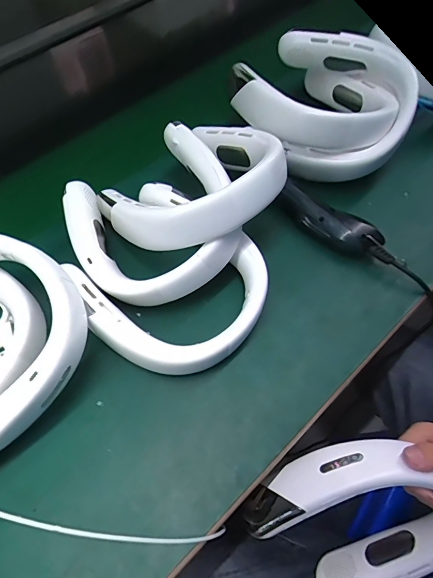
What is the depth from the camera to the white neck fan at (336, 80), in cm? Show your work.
Opposite edges: (230, 100), (418, 100)
Physical size parallel to the image plane ≈ 24.3 cm
Size in pixels = 418 − 230 = 188 px
Focal length ≈ 380 px
Distance from the camera = focal length × physical size ÷ size in pixels = 380 × 24.3 ÷ 188 = 49.1 cm
